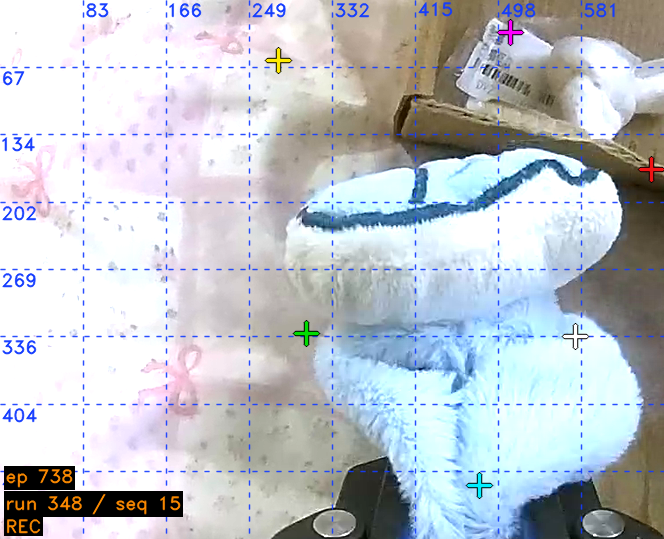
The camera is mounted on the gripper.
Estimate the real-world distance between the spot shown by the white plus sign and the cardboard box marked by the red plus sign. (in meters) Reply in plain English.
Taking depth into account, the spot shown by the white plus sign and the cardboard box marked by the red plus sign are 0.04m apart.

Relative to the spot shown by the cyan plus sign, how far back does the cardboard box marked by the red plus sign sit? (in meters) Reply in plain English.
The depth of the cardboard box marked by the red plus sign exceeds that of the spot shown by the cyan plus sign by 0.02m.

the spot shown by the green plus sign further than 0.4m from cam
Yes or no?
no

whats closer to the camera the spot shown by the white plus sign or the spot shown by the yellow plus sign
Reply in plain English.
For the spot shown by the white plus sign versus the spot shown by the yellow plus sign, closer to the camera is the spot shown by the white plus sign.

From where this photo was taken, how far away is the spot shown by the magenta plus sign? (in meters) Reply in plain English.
From the viewpoint of this photo, the spot shown by the magenta plus sign is 0.18m away.

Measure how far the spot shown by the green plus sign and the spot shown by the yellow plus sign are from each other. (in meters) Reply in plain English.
The segment joining the spot shown by the green plus sign and the spot shown by the yellow plus sign has a length of 0.10m.

